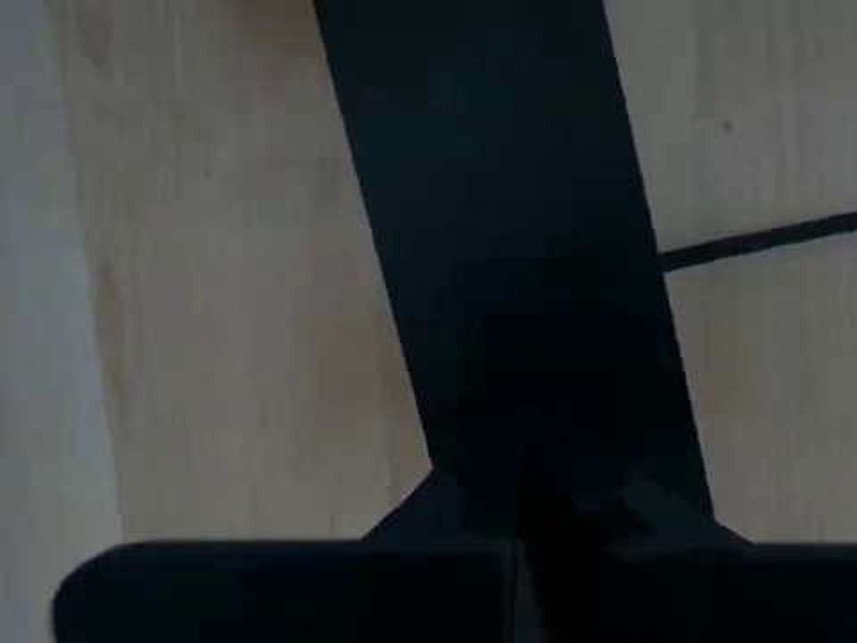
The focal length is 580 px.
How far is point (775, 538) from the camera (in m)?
0.151
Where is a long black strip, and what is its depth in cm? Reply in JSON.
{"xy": [479, 90], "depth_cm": 8.9}
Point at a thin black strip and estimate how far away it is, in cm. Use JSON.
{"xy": [836, 224], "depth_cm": 13.5}
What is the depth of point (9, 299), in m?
0.160
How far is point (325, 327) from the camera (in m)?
0.152
